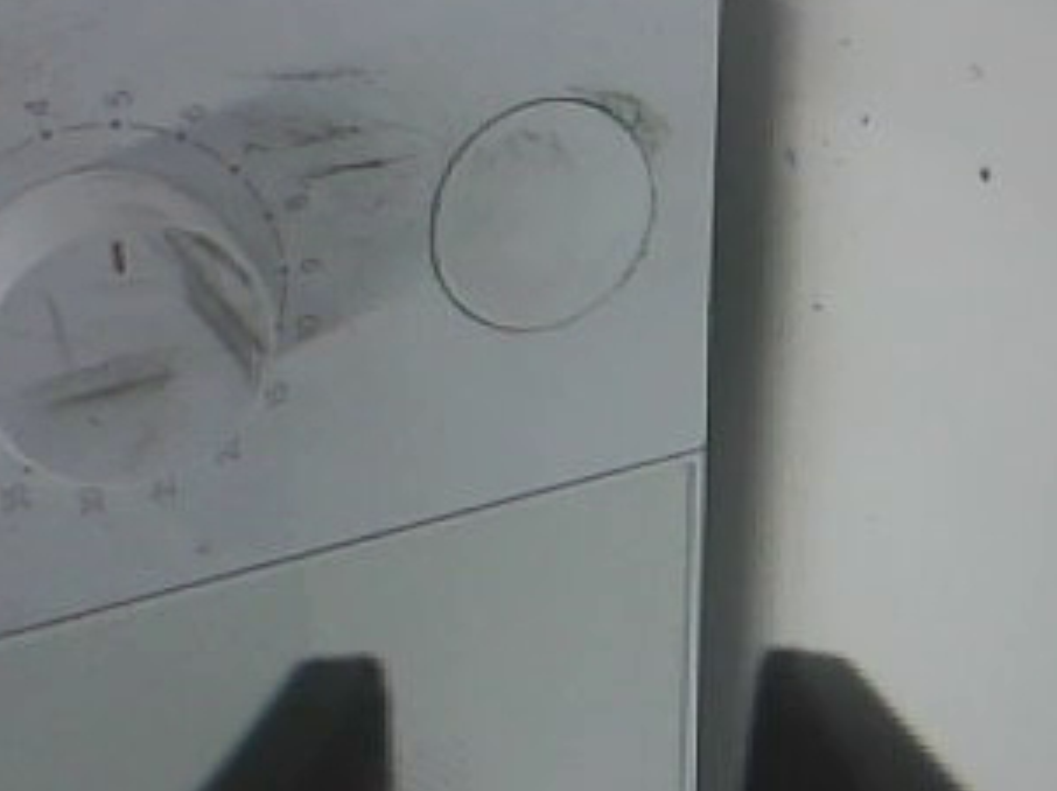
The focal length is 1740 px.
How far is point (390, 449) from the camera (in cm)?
25.6
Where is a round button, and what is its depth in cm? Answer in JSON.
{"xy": [544, 208], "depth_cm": 25.0}
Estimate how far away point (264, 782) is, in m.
0.096
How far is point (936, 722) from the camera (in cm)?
27.0
